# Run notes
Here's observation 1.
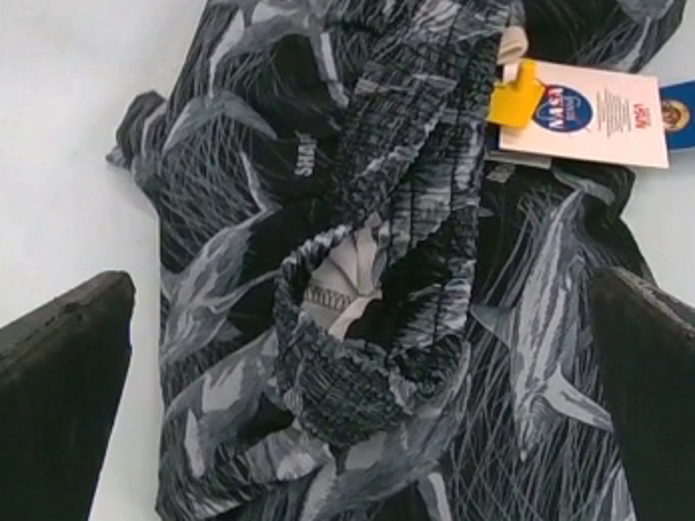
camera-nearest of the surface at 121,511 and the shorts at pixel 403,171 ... shorts at pixel 403,171
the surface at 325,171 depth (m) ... 0.33
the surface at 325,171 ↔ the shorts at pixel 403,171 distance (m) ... 0.04
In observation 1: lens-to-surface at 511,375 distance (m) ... 0.29
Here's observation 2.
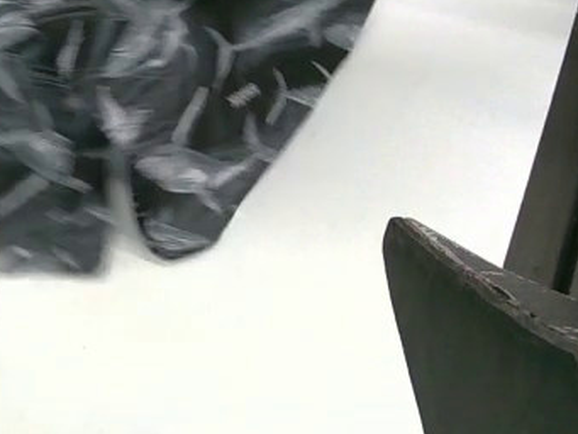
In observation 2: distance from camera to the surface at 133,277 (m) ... 0.49
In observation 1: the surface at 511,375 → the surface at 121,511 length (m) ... 0.19
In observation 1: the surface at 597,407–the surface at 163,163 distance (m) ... 0.21
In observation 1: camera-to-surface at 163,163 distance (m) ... 0.34
